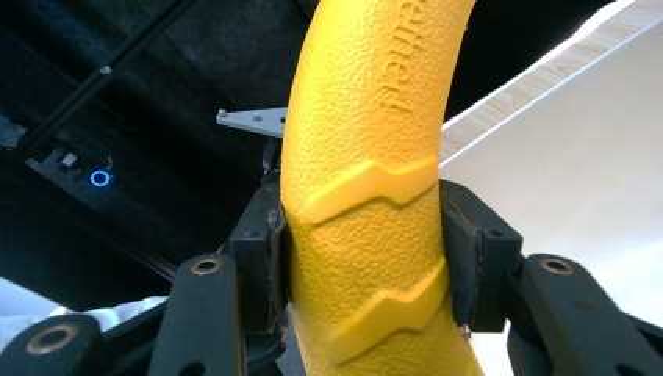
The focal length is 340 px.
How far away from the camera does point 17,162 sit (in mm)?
1066

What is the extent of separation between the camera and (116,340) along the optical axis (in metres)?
0.06

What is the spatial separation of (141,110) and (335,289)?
121.3 cm

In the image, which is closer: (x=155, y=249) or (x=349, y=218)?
(x=349, y=218)

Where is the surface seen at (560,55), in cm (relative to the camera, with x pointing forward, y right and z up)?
(41.1, 28.0, 16.1)

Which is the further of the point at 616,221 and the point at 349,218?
the point at 616,221

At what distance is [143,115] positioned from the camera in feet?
3.61

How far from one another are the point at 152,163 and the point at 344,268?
1.32m

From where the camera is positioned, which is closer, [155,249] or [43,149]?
[43,149]

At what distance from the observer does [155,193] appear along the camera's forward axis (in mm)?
1283

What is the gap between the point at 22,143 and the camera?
1.02 metres

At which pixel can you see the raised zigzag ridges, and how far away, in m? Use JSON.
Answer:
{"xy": [376, 185], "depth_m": 0.072}

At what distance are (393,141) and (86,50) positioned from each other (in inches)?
46.66

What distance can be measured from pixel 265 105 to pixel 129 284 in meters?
0.91

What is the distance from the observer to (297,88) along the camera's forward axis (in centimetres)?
7.9

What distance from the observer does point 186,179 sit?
1279 millimetres

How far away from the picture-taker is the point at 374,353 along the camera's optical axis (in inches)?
2.96

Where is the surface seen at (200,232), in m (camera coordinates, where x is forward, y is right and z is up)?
(1.422, -0.544, -0.188)
